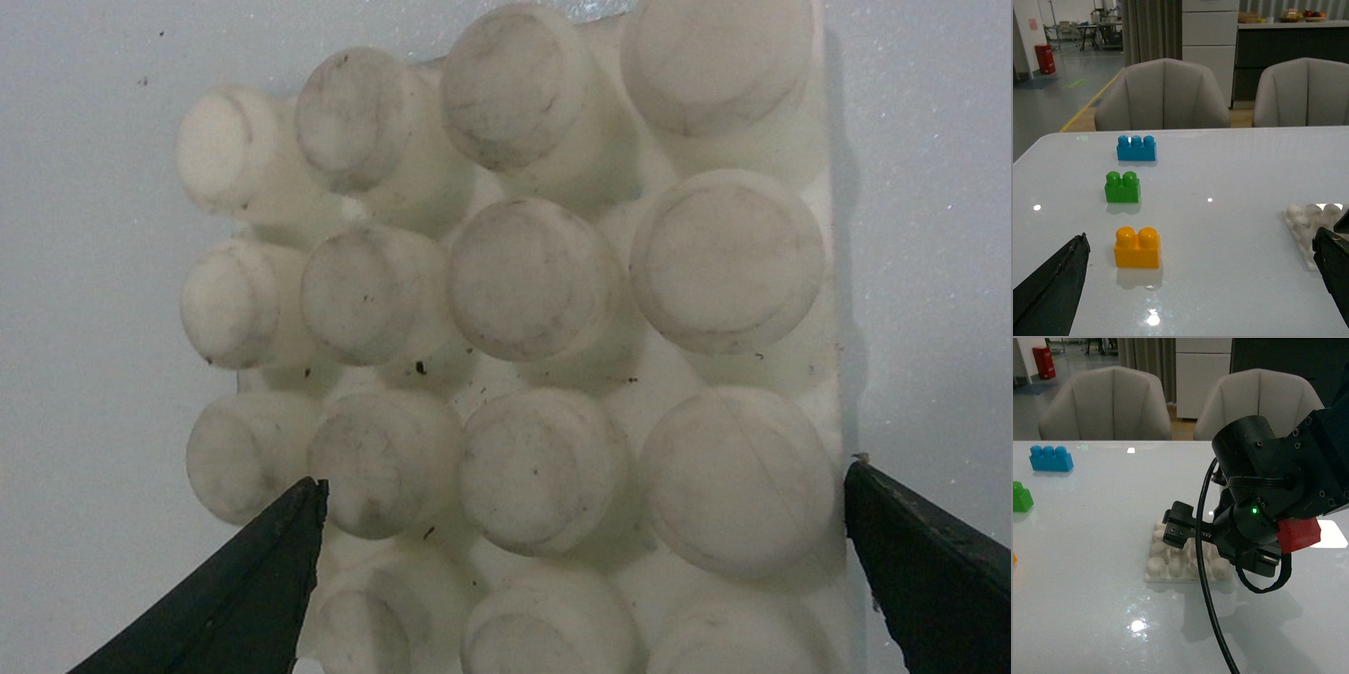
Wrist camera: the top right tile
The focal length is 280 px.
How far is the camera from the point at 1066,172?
0.665 meters

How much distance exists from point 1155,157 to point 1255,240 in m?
0.337

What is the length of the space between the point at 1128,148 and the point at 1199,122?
0.391 metres

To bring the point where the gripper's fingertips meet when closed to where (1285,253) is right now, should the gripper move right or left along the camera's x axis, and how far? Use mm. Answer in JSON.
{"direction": "right", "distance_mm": 155}

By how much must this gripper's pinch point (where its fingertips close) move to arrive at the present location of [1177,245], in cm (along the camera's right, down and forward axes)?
(-1.1, 10.2, 34.8)

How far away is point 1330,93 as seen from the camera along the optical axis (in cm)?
101.8

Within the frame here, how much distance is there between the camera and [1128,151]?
0.690 meters

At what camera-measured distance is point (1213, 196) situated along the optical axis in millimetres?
573

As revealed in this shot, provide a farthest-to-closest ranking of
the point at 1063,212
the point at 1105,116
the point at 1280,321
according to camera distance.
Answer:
the point at 1105,116 → the point at 1063,212 → the point at 1280,321

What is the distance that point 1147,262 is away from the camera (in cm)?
39.9

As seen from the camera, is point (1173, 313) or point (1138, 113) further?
point (1138, 113)

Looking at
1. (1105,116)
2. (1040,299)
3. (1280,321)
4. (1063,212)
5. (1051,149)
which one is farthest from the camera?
(1105,116)

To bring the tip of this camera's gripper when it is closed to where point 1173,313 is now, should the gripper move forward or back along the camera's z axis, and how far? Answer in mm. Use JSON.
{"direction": "forward", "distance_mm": 246}

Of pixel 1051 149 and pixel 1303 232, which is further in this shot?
pixel 1051 149

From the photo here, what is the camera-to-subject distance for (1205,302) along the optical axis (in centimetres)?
36.2

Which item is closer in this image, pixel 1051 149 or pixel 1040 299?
pixel 1040 299

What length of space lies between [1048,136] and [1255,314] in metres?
0.786

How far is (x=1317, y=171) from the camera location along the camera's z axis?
659 mm

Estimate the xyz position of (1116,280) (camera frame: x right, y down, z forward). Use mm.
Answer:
(-92, 159, 388)

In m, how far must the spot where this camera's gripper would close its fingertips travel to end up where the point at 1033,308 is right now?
0.055

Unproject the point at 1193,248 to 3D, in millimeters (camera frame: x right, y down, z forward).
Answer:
(19, 129, 444)

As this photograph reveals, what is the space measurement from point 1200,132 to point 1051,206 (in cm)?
50.4

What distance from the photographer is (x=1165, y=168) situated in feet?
2.206

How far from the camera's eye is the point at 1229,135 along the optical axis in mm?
863

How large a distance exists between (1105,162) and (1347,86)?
887 millimetres

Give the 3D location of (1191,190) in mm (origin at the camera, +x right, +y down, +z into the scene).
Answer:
(21, 48, 588)

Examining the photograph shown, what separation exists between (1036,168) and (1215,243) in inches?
19.48
